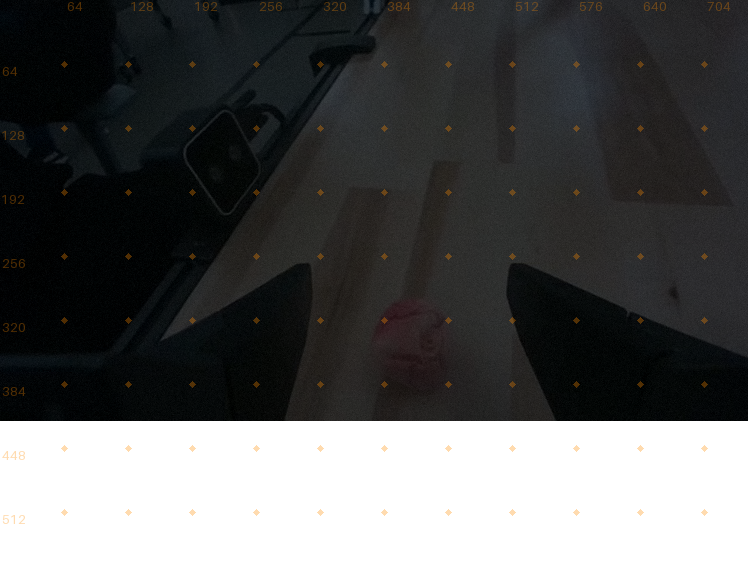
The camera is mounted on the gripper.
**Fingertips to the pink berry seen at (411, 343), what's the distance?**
About 0.9 inches

